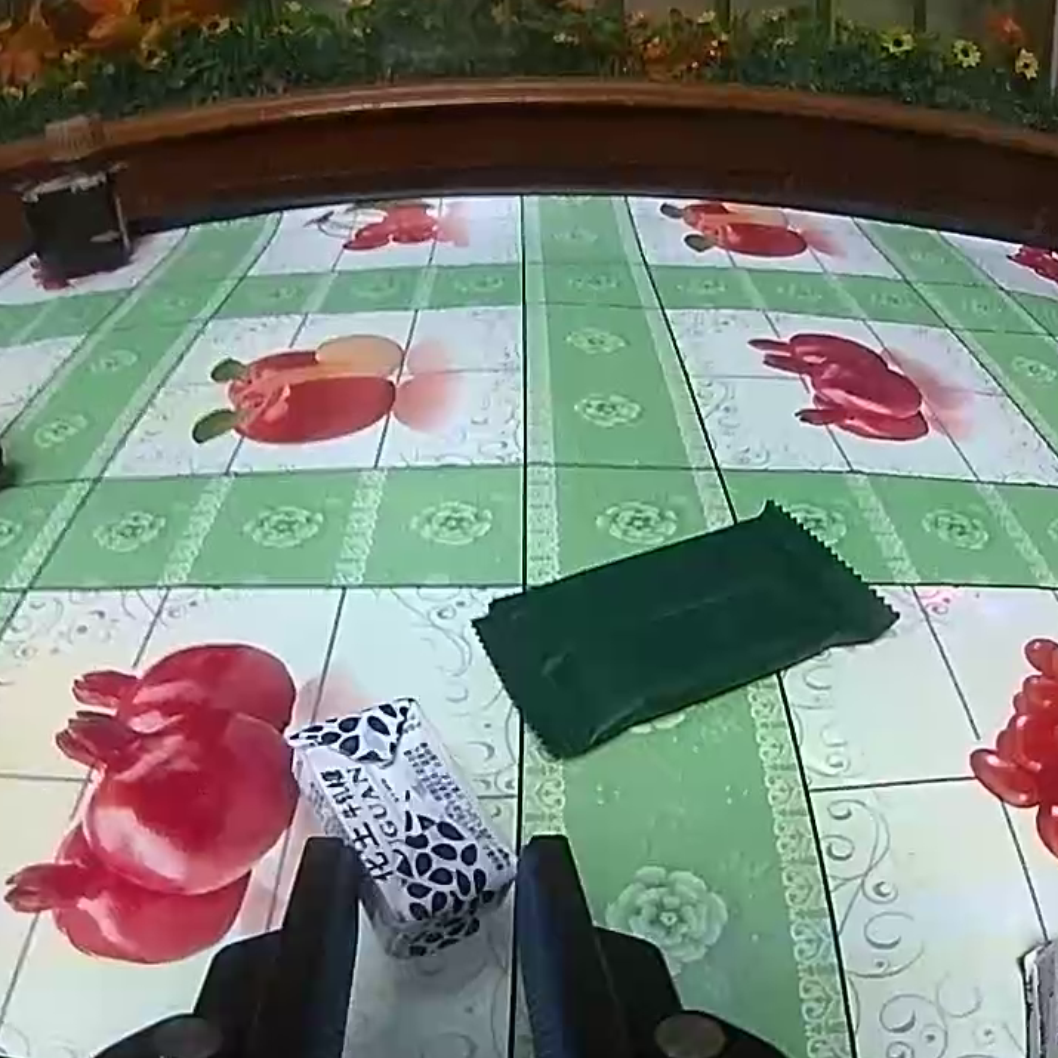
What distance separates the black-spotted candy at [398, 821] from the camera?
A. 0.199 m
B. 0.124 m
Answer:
B
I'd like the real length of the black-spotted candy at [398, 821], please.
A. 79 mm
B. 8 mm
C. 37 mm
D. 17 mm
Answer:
C
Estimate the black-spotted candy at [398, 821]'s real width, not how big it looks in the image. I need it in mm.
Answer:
19 mm
